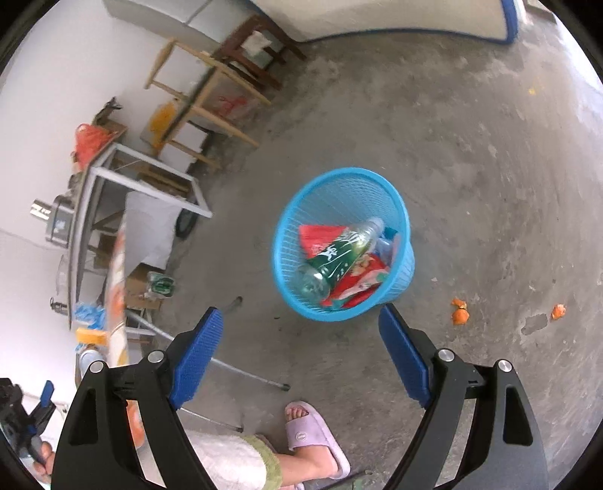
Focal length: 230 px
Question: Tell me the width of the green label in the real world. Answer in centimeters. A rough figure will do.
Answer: About 5 cm across.

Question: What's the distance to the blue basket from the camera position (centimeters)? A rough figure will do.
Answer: I'd say 41 cm.

